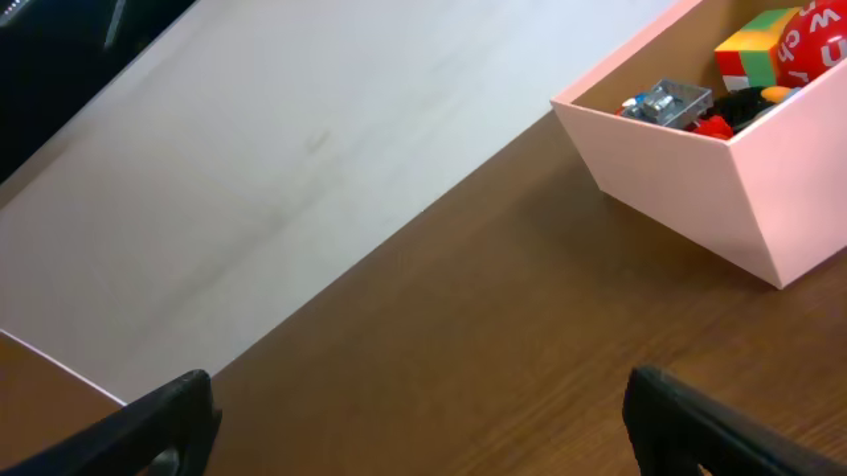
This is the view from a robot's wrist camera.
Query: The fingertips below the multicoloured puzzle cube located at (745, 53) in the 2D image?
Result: yes
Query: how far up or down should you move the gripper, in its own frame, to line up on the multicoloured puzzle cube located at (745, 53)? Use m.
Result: up: 0.06 metres
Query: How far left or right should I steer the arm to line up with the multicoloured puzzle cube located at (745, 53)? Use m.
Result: right: 0.25 metres
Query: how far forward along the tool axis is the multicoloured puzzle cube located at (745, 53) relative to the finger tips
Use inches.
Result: 11 inches
